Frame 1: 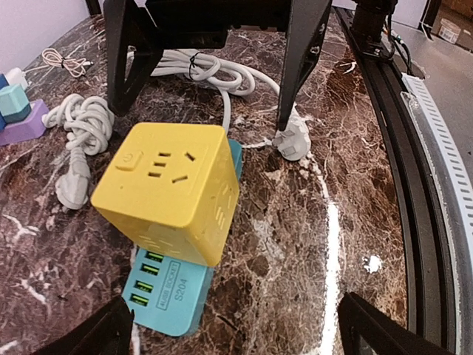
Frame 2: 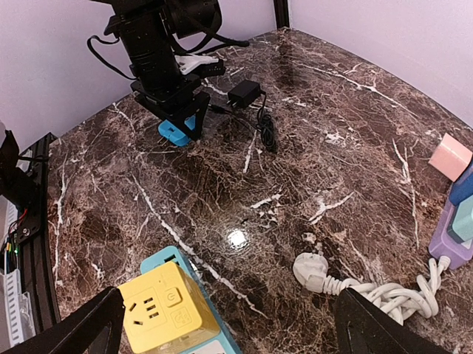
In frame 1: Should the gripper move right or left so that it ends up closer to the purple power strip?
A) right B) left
B
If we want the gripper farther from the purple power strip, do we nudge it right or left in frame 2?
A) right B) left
B
